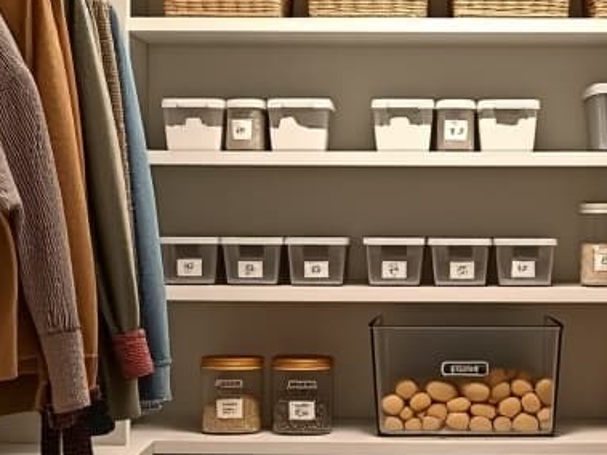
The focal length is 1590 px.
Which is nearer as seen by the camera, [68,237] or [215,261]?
[68,237]

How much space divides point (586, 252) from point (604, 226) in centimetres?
8

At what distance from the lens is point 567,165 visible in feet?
10.8

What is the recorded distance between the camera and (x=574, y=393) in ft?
12.0

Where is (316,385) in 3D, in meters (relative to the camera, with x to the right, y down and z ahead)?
(0.03, 0.34, 3.39)

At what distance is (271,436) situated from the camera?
340 centimetres

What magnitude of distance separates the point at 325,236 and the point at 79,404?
1.45 meters

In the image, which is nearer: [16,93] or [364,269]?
[16,93]

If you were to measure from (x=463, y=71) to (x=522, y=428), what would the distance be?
0.87 metres

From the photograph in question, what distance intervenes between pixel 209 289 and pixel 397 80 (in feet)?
2.34

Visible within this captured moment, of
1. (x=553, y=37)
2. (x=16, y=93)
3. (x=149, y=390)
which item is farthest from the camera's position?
(x=553, y=37)

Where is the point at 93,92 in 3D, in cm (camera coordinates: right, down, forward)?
(-34, -22, 267)

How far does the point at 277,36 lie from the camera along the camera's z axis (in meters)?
3.43

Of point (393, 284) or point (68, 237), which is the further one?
point (393, 284)

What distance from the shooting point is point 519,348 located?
3.39 m

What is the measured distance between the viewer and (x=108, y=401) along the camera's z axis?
272 centimetres

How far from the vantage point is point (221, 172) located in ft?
12.2

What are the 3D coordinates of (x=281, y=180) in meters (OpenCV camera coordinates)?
(-0.05, -0.11, 3.71)

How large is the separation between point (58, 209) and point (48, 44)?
0.96 feet

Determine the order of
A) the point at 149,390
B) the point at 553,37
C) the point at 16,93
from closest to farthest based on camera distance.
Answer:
the point at 16,93 → the point at 149,390 → the point at 553,37

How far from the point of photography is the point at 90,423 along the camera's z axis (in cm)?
269

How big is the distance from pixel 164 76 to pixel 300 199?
1.39 ft

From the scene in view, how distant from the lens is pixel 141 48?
3629 millimetres
